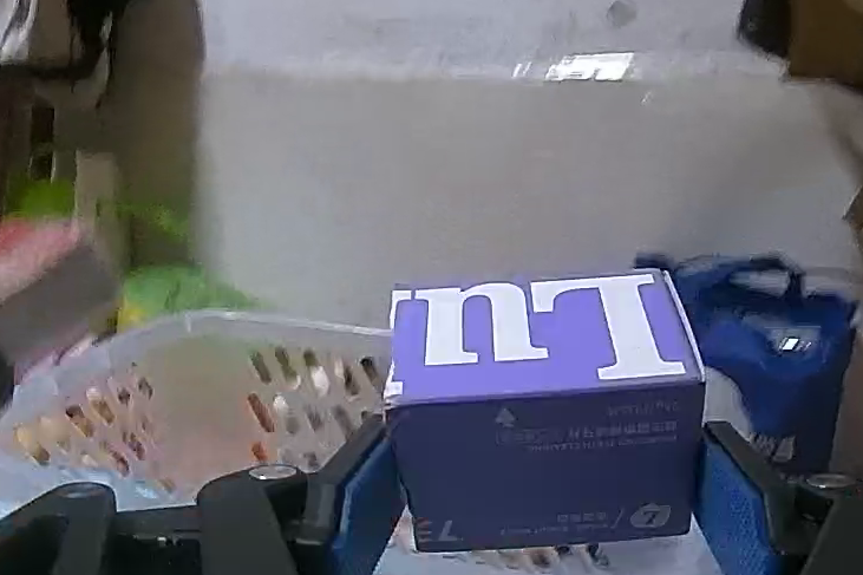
Confirm or deny: the purple box is wider than 10 centimeters.
A. No
B. Yes
A
Give the depth of the purple box relative to the camera.
A. 6.6 centimeters
B. 12.7 centimeters
B
